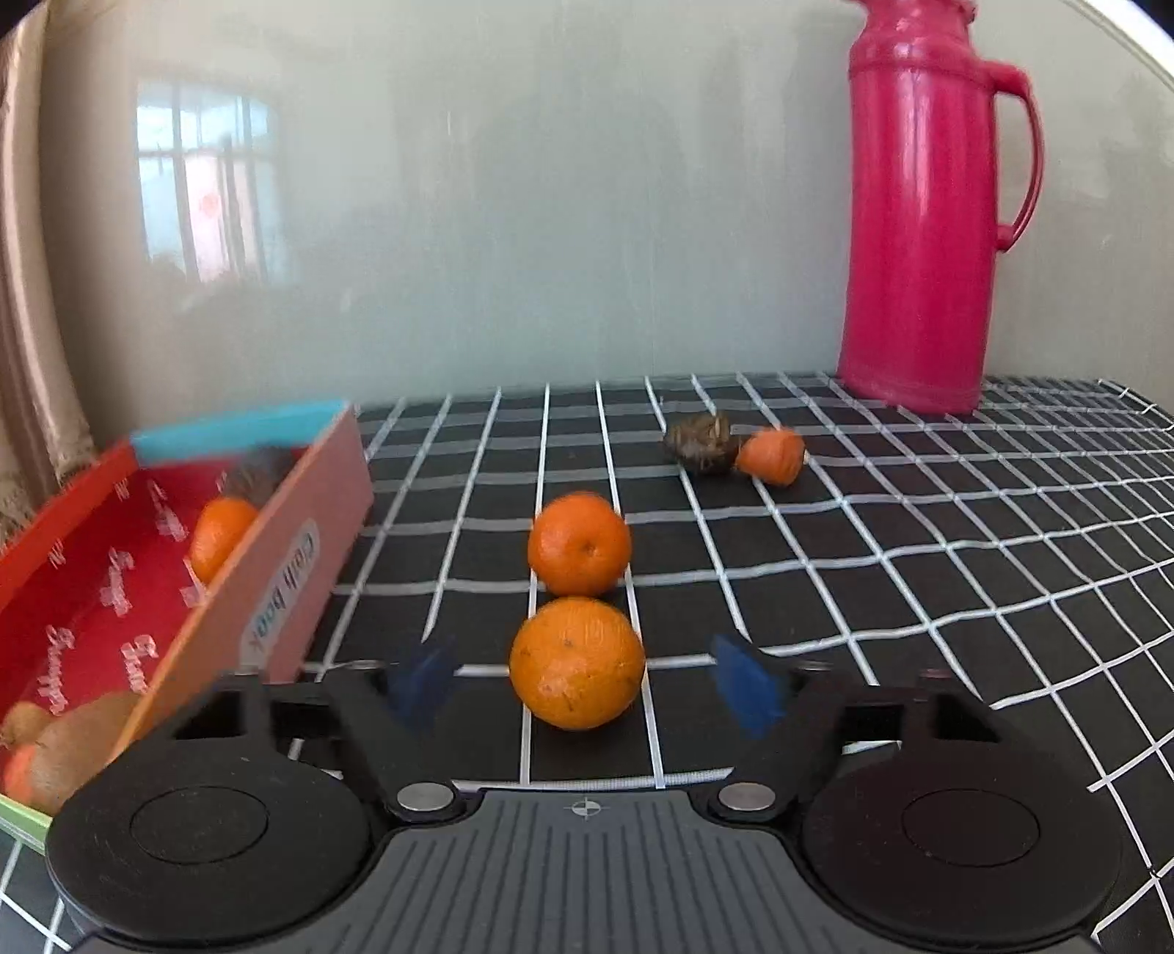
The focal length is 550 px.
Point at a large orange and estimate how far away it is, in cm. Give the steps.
Pixel: (577, 657)
Edges: (535, 614), (620, 713)
Size in the image = sqrt((620 - 535)^2 + (713 - 614)^2) = 130 px
Actual size ≈ 3.8 cm
Depth = focal length * actual size / size in the image = 550 * 3.8 / 130 = 16.1 cm
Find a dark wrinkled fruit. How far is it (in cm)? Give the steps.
Pixel: (703, 445)
Edges: (670, 457), (733, 436)
Size in the image = sqrt((733 - 670)^2 + (457 - 436)^2) = 66 px
Actual size ≈ 3.7 cm
Depth = focal length * actual size / size in the image = 550 * 3.7 / 66 = 30.8 cm
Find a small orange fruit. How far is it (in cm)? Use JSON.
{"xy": [226, 518], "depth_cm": 20.3}
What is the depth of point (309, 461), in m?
0.204
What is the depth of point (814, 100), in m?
0.353
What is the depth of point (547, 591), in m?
0.222
